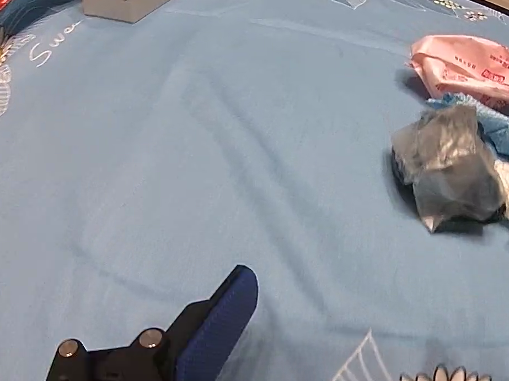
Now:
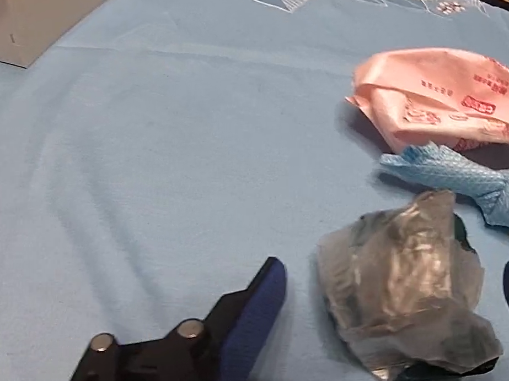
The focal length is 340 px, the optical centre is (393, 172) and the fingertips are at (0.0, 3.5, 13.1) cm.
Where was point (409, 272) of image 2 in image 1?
[452, 137]
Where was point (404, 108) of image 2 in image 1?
[443, 71]
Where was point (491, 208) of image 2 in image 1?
[500, 141]
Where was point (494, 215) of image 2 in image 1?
[502, 145]
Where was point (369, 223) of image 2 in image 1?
[427, 116]
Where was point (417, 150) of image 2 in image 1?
[451, 95]
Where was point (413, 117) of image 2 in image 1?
[449, 77]
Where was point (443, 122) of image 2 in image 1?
[469, 81]
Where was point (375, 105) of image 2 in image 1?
[425, 67]
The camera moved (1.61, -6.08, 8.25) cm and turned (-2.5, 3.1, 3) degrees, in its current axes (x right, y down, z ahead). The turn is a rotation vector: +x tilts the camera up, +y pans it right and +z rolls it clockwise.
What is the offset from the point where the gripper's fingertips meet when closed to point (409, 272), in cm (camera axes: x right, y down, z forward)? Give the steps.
Same point in image 1: (452, 137)
Lens distortion: small
With the camera's turn undone = (452, 137) rotated by (2.5, -3.1, -3) degrees = (431, 120)
Disparity in y = 120 - 272 = -152 px
Pixels from centre = 120 - 172 = -52 px
Depth = (focal length * move down - pixels from centre * move ahead) / disparity = (340 * (-6.08) - (-52) * 8.25) / (-152) = (-2067.2 - (-429)) / (-152) = -1638.2 / (-152) = 10.8 cm
Right of the camera = (x - centre x) * depth / focal length = (409 - 393) * 10.8 / 340 = 0.5 cm
Down from the camera = (y - centre y) * depth / focal length = (272 - 172) * 10.8 / 340 = 3.2 cm
From the fingertips = (right, down, depth) - fingertips = (0.5, 3.2, 10.8) - (0.0, 3.5, 13.1) = (0.5, -0.3, -2.3) cm
Would the fingertips close on that exact spot? yes
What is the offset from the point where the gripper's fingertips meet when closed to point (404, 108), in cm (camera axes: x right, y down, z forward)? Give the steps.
Same point in image 1: (443, 71)
Lens distortion: too large to triangulate
Depth ≈ 17.9 cm
Right of the camera = (x - centre x) * depth / focal length = (404 - 393) * 17.9 / 340 = 0.6 cm
Down from the camera = (y - centre y) * depth / focal length = (108 - 172) * 17.9 / 340 = -3.4 cm
From the fingertips = (right, down, depth) - fingertips = (0.6, -3.4, 17.9) - (0.0, 3.5, 13.1) = (0.6, -6.9, 4.8) cm
Would the fingertips close on that exact spot? no
